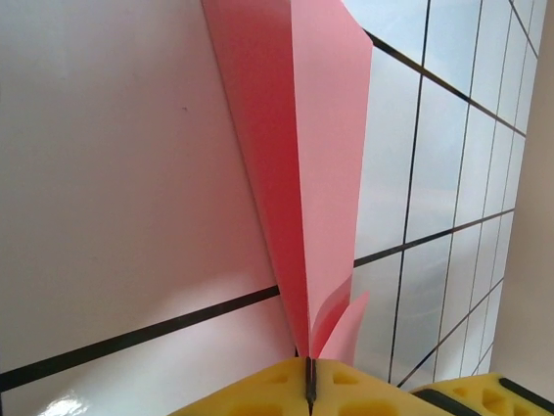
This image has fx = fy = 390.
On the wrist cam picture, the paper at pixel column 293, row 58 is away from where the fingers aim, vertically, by 2.7 inches up.
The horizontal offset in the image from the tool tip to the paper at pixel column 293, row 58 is 0.2 inches to the left.
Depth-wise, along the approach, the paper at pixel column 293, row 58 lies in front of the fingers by 2.7 inches.
